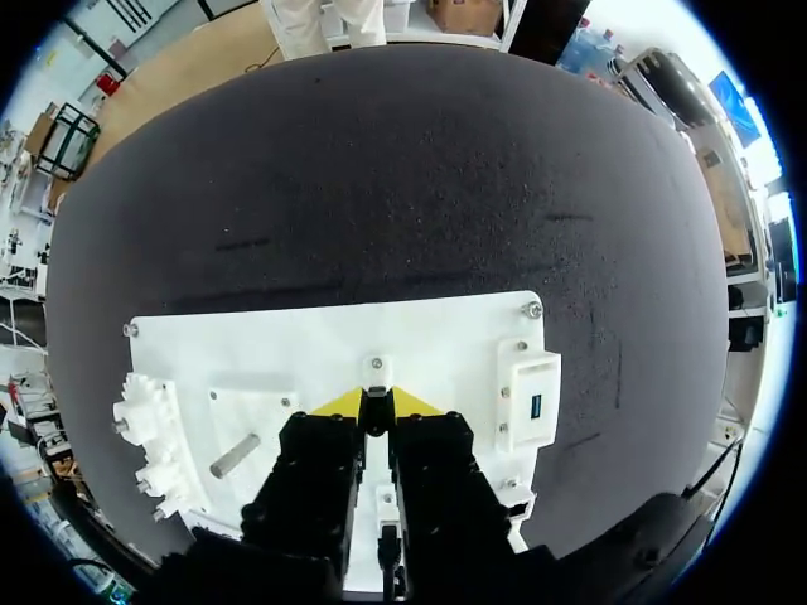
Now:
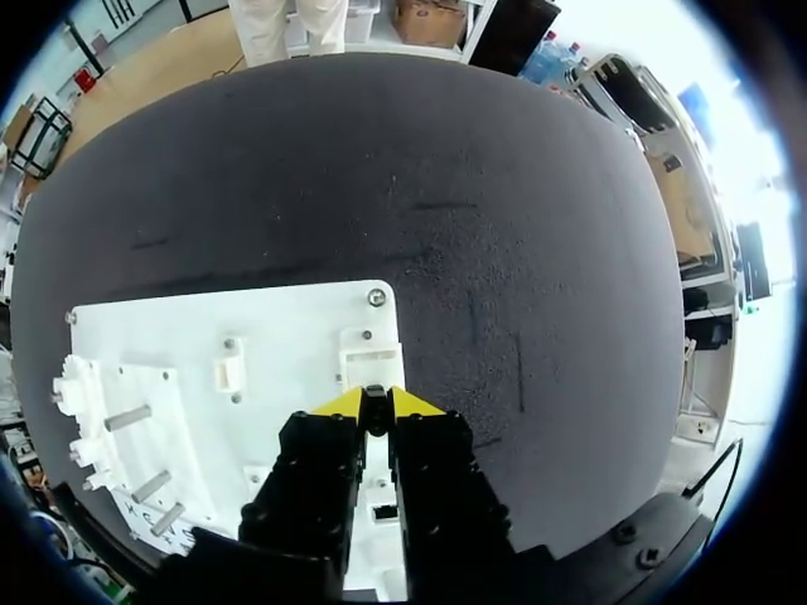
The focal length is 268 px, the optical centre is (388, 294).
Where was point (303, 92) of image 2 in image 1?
[410, 83]
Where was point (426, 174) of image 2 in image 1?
[551, 184]
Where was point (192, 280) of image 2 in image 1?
[309, 288]
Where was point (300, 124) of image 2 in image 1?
[419, 117]
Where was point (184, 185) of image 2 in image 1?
[282, 177]
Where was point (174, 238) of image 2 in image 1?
[277, 238]
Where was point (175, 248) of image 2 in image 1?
[281, 250]
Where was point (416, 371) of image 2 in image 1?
hidden
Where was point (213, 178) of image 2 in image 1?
[323, 170]
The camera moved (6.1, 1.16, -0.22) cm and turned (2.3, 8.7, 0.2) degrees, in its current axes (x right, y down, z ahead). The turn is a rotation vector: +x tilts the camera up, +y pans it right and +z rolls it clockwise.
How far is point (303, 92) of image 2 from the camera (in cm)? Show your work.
Same point in image 1: (410, 83)
Lens distortion: too large to triangulate
Depth by eye ~ 16.3 cm
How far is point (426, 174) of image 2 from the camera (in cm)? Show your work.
Same point in image 1: (551, 184)
Lens distortion: too large to triangulate
Depth by eye ~ 16.6 cm
